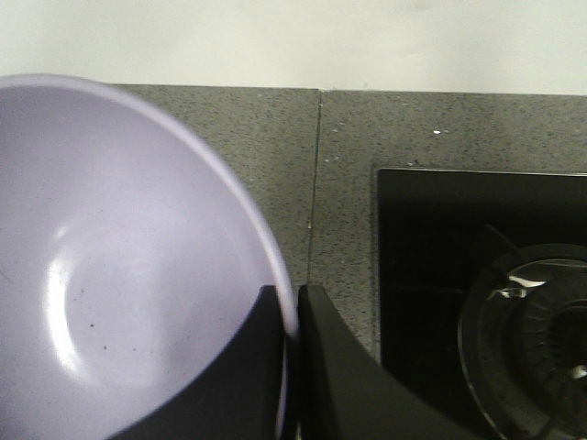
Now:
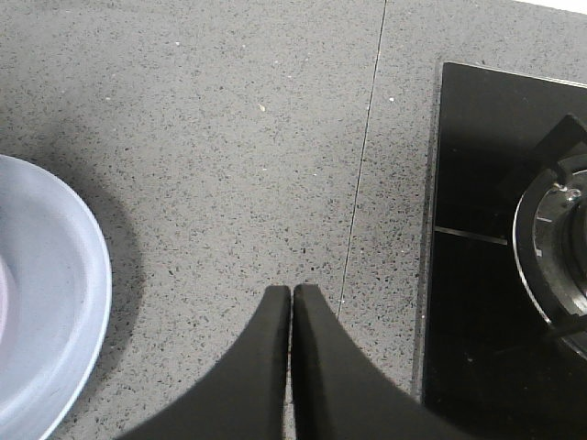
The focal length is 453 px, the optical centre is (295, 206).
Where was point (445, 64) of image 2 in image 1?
[379, 171]
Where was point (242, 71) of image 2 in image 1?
hidden
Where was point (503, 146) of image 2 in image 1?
[442, 248]
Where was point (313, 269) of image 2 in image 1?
hidden
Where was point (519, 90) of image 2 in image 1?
[453, 186]
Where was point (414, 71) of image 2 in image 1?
[350, 183]
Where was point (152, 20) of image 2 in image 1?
hidden
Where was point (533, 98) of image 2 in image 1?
[467, 192]
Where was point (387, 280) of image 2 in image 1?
hidden
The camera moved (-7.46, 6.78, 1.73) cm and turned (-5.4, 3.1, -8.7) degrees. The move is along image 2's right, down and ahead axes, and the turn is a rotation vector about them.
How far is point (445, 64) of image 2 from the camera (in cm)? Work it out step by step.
Match in image 1: (379, 171)
Lens distortion: small
With the camera's turn undone = (379, 171) rotated by (5.4, -3.1, 8.7) degrees = (362, 140)
Parallax in x = 362 - 445 = -83 px
Pixels from centre = 362 - 295 = 67 px
Depth = (focal length × move right - pixels from centre × move ahead) / parallax = (453 × (-7.46) - 67 × 1.73) / (-83) = (-3379.38 - 115.91) / (-83) = -3495.29 / (-83) = 42.1 cm
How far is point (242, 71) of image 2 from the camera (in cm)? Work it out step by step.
Match in image 1: hidden, so can't triangulate
Estimated depth ≈ 41.0 cm
